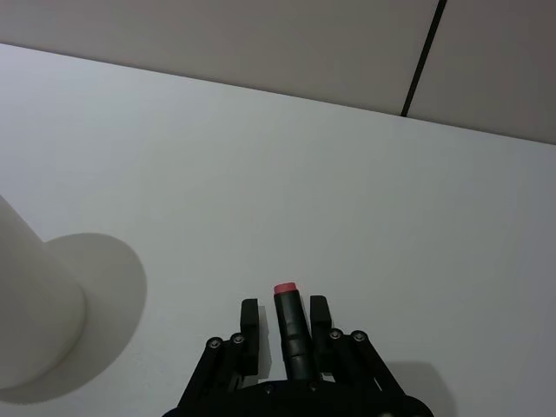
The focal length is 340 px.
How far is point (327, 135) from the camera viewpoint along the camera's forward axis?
270mm

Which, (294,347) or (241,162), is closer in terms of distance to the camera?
(294,347)

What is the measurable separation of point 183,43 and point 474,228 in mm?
269

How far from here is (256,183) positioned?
0.253m

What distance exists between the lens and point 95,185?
25.9cm

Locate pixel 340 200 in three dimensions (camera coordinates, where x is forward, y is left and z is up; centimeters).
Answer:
(24.4, -4.5, 0.6)

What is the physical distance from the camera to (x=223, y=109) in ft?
0.949

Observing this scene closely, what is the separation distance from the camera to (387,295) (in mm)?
208

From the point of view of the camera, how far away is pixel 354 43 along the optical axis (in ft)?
0.802

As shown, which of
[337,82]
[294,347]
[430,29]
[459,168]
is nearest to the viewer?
[294,347]

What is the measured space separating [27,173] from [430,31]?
31.4 centimetres

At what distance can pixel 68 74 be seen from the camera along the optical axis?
321mm

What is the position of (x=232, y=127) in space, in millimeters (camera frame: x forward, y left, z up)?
(280, 36, 67)

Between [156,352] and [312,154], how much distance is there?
17.1cm

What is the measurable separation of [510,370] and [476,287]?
47 millimetres

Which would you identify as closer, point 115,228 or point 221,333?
point 221,333

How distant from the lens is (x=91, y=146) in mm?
278
